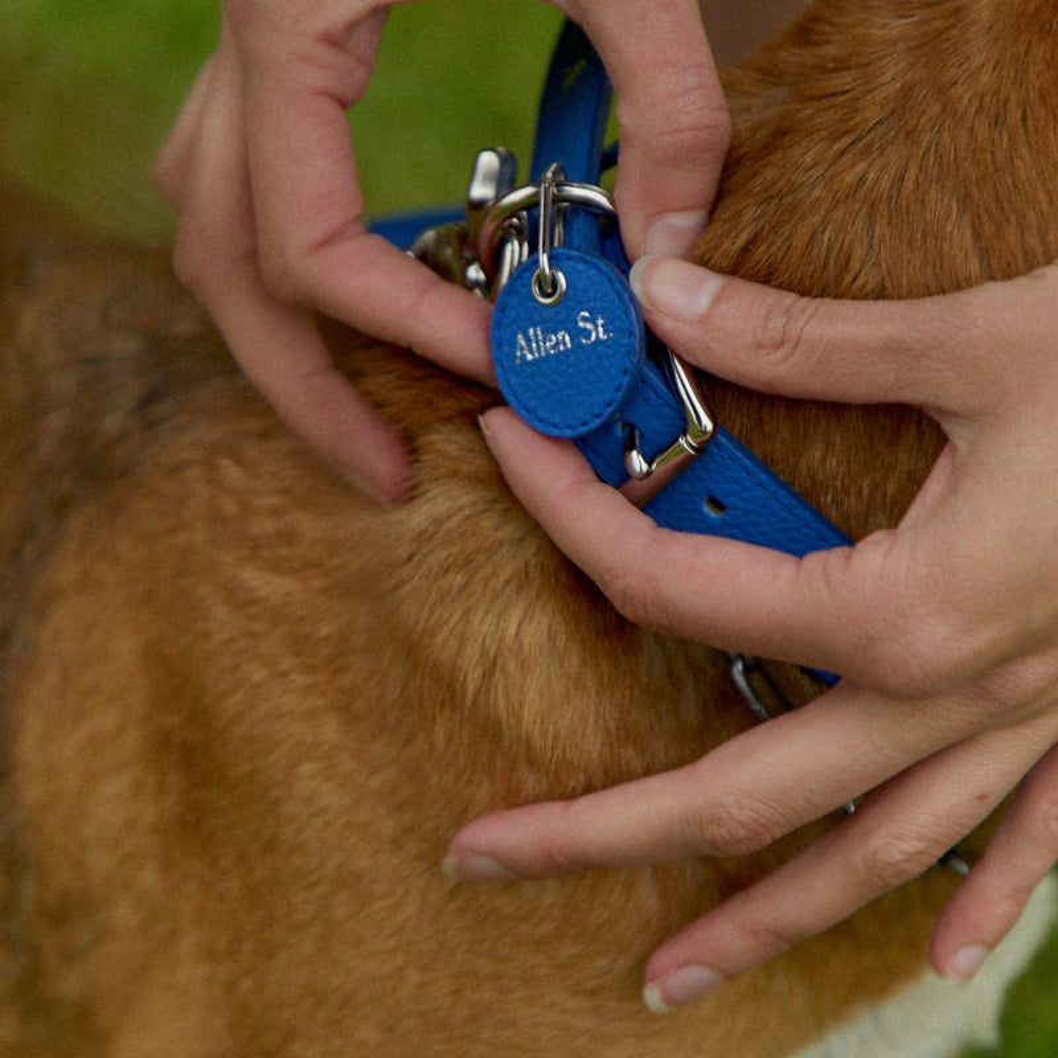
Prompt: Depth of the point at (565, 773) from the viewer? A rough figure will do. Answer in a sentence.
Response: The photo places the point at (565, 773) at a depth of 34 cm.

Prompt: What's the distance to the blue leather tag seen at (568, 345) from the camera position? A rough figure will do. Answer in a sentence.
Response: The scene depth at the blue leather tag seen at (568, 345) is 31 cm.

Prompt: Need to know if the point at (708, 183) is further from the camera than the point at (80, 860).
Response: nope

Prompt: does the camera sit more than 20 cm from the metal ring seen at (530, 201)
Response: yep

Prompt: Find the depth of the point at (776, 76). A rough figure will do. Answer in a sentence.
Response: Seen from the camera, the point at (776, 76) lies at a depth of 32 cm.

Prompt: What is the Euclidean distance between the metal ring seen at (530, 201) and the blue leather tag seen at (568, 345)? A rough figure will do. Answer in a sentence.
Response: distance from the metal ring seen at (530, 201) to the blue leather tag seen at (568, 345) is roughly 3 cm

